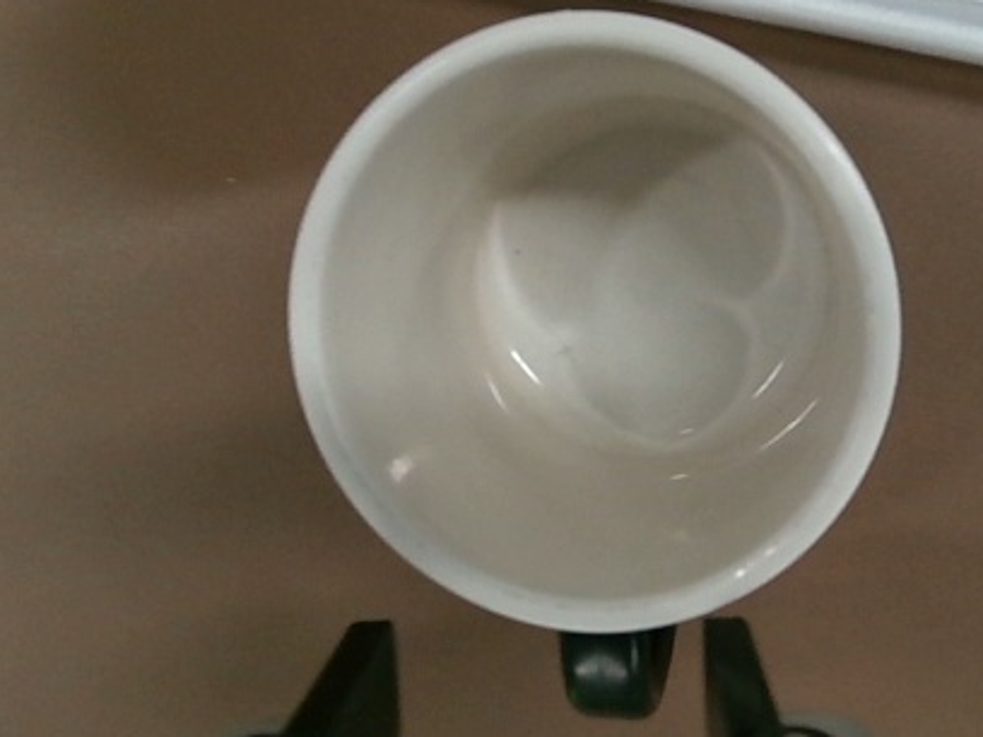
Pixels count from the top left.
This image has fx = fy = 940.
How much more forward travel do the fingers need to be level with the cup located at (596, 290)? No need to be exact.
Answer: Roughly 4 centimetres ahead of the tips.
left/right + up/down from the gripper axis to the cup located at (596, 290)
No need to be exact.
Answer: Move the gripper 1 centimetre to the right and 6 centimetres up.
